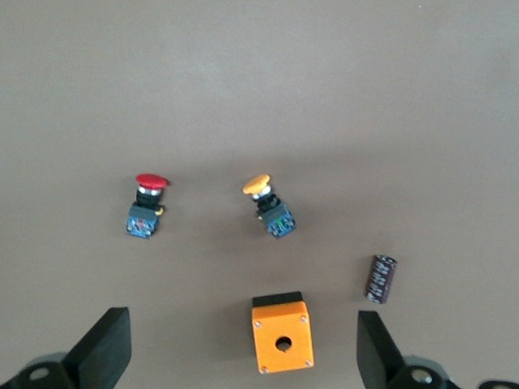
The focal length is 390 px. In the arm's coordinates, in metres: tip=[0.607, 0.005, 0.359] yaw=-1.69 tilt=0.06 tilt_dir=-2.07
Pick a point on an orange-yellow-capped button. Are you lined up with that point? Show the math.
Orange-yellow-capped button: pixel (257, 182)
Where the gripper would land: (248, 189)
Gap right in the picture ≈ 0.012 m
Gap up in the picture ≈ 0.009 m
Picture right, in the arm's axes = (cos(yaw), sin(yaw)) = (cos(-1.69), sin(-1.69)) = (-0.119, -0.993)
Picture up, in the arm's axes = (-sin(yaw), cos(yaw)) = (0.993, -0.119)
Move = gap right × picture right + gap up × picture up = 0.012 × (-0.119, -0.993) + 0.009 × (0.993, -0.119) = (0.008, -0.013) m
Goal = tip + move = (0.607, 0.005) + (0.008, -0.013) = (0.615, -0.008) m
Distance to move = √(0.008² + (-0.013)²) = 0.015 m
Lined up (within 0.02 m)? 0.015 < 0.02, so yes
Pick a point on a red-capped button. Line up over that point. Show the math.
Red-capped button: pixel (151, 181)
Where the gripper would land: (248, 189)
Gap right in the picture ≈ -0.122 m
Gap up in the picture ≈ 0.013 m
Picture right, in the arm's axes = (cos(yaw), sin(yaw)) = (cos(-1.69), sin(-1.69)) = (-0.119, -0.993)
Picture up, in the arm's axes = (-sin(yaw), cos(yaw)) = (0.993, -0.119)
Move = gap right × picture right + gap up × picture up = -0.122 × (-0.119, -0.993) + 0.013 × (0.993, -0.119) = (0.027, 0.120) m
Goal = tip + move = (0.607, 0.005) + (0.027, 0.120) = (0.634, 0.125) m
Distance to move = √(0.027² + 0.120²) = 0.123 m
Lined up already (within 0.02 m)? 0.123 ≥ 0.02, so no
